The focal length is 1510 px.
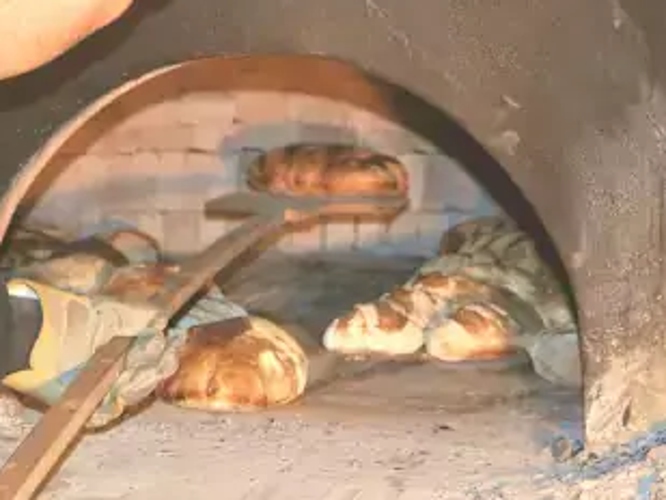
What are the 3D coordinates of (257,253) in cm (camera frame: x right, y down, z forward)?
(-19, 1, 376)

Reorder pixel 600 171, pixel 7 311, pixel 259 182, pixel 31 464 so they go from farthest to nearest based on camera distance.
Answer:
pixel 259 182
pixel 600 171
pixel 7 311
pixel 31 464

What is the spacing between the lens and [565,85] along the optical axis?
2.35m

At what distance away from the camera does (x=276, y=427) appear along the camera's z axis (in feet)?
8.63

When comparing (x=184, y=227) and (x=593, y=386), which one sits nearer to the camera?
(x=593, y=386)

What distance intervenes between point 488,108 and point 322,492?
657mm

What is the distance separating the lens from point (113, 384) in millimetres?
2127

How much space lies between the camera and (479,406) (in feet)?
9.11

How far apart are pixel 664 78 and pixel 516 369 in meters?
0.86

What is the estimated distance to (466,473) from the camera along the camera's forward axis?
240 cm

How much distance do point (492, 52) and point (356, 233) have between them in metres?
1.47

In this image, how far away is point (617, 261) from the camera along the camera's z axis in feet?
7.90

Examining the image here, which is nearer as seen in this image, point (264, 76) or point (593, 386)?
point (593, 386)

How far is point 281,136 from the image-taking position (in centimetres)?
374

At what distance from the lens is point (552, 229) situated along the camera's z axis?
2.43 m

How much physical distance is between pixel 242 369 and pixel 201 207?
3.53ft

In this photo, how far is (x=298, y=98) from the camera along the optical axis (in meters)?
3.72

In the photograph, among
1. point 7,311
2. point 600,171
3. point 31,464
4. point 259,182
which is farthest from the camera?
point 259,182

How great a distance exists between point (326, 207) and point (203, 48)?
2.88 feet

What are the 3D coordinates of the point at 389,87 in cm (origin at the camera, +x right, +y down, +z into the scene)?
(14, -39, 368)

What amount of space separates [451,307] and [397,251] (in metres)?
0.66

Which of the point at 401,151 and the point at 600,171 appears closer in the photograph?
the point at 600,171

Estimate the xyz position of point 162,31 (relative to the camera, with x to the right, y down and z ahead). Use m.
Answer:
(-0.28, -0.36, 2.48)
